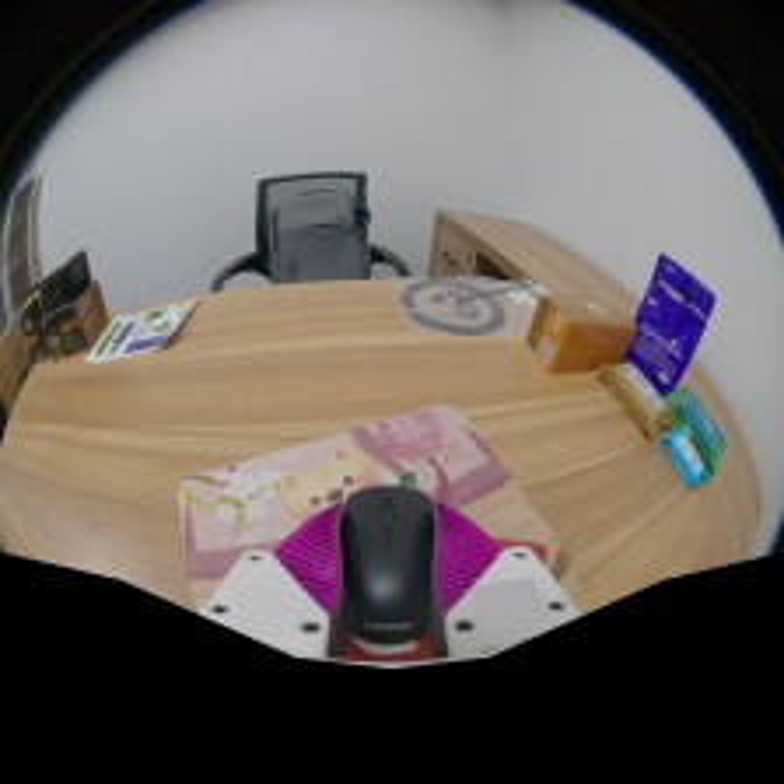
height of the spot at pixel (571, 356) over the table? 0.026 metres
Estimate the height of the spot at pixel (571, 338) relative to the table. 0.053 metres
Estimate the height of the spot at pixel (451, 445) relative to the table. 0.000 metres
